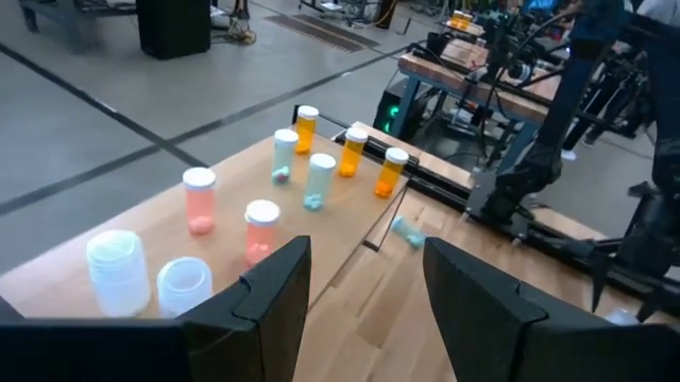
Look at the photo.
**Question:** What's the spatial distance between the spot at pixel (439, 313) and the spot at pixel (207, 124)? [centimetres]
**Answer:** 251

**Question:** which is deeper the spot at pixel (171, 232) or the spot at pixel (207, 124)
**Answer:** spot at pixel (207, 124)

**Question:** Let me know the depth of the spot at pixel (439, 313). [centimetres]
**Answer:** 9

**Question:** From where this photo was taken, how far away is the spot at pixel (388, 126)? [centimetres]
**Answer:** 217

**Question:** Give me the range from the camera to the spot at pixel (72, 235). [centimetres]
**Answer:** 142

